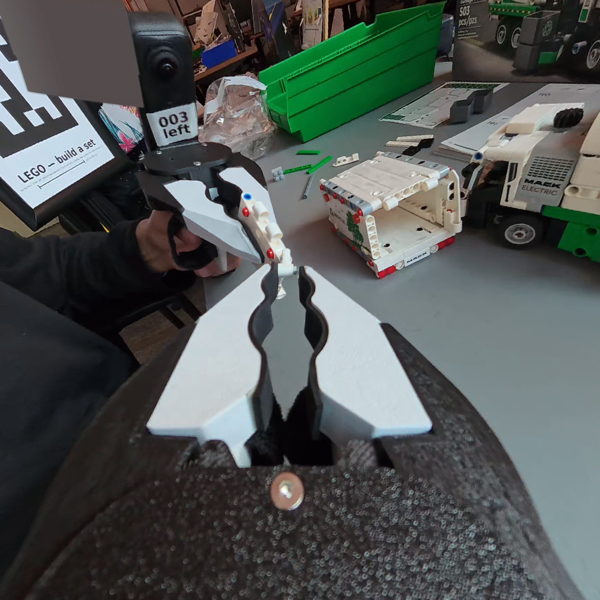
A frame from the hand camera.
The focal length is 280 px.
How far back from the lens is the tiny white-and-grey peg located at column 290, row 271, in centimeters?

Depth: 15.6 centimeters.

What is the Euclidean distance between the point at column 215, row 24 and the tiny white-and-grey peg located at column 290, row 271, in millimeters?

My estimate is 3269 millimeters.

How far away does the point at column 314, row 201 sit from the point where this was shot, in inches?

Roughly 14.4 inches from the viewpoint.

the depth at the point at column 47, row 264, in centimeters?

Its depth is about 33.8 centimeters.

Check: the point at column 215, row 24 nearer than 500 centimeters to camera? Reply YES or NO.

YES.

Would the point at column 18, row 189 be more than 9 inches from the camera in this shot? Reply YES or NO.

YES.

